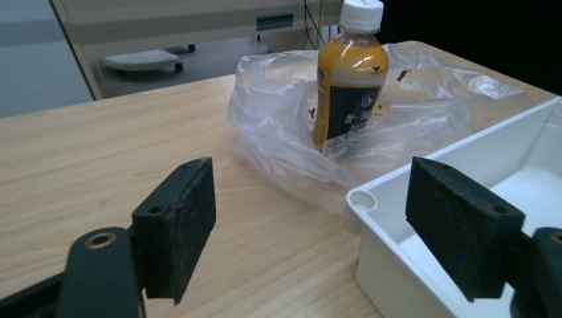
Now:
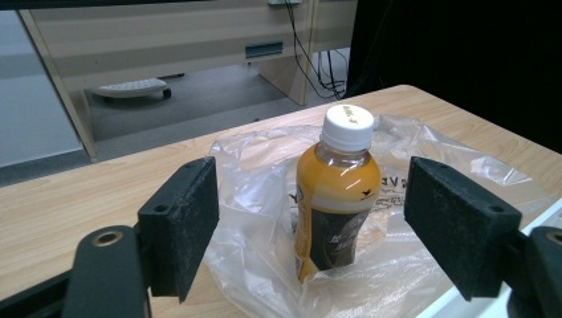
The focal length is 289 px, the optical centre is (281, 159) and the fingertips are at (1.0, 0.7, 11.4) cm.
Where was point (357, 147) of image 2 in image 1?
[369, 26]
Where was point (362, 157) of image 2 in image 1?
[373, 36]
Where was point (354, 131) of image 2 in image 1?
[367, 10]
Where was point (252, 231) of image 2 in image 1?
[278, 113]
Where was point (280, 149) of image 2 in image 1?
[298, 74]
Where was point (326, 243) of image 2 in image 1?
[341, 123]
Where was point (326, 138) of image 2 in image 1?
[345, 22]
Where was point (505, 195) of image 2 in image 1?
[498, 109]
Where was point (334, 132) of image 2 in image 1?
[352, 14]
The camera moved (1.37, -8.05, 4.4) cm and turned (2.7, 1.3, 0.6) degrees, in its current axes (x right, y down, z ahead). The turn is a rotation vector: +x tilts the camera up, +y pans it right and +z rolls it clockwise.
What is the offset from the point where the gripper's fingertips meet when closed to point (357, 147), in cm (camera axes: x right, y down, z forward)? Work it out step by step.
Match in image 1: (369, 26)
Lens distortion: small
With the camera's turn undone = (369, 26) rotated by (-2.7, -1.3, -0.6) degrees = (359, 42)
Parallax in y = 42 - 147 = -105 px
Pixels from centre = 42 - 159 = -117 px
Depth = (focal length × move down - pixels from centre × move ahead) / parallax = (289 × (-8.05) - (-117) × 4.4) / (-105) = (-2326.45 - (-514.8)) / (-105) = -1811.65 / (-105) = 17.3 cm
Right of the camera = (x - centre x) × depth / focal length = (357 - 281) × 17.3 / 289 = 4.5 cm
Down from the camera = (y - centre y) × depth / focal length = (147 - 159) × 17.3 / 289 = -0.7 cm
Offset = (right, down, depth) - fingertips = (4.5, -0.7, 17.3) - (1.0, 0.7, 11.4) = (3.5, -1.4, 5.9) cm
Between the fingers? no
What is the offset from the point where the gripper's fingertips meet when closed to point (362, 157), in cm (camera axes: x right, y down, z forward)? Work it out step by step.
Match in image 1: (373, 36)
Lens distortion: small
With the camera's turn undone = (373, 36) rotated by (-2.7, -1.3, -0.6) degrees = (363, 52)
Parallax in y = 52 - 157 = -105 px
Pixels from centre = 52 - 159 = -107 px
Depth = (focal length × move down - pixels from centre × move ahead) / parallax = (289 × (-8.05) - (-107) × 4.4) / (-105) = (-2326.45 - (-470.8)) / (-105) = -1855.65 / (-105) = 17.7 cm
Right of the camera = (x - centre x) × depth / focal length = (362 - 281) × 17.7 / 289 = 5.0 cm
Down from the camera = (y - centre y) × depth / focal length = (157 - 159) × 17.7 / 289 = -0.1 cm
Offset = (right, down, depth) - fingertips = (5.0, -0.1, 17.7) - (1.0, 0.7, 11.4) = (4.0, -0.8, 6.3) cm
Between the fingers? no
